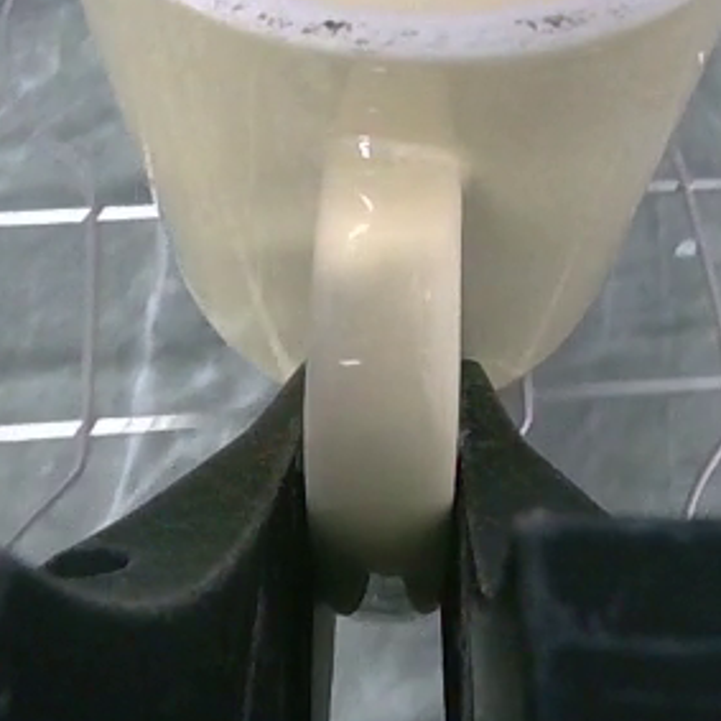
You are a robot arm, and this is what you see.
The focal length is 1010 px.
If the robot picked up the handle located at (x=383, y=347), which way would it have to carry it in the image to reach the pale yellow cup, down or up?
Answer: Up.
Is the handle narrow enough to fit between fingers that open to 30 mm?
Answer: Yes.
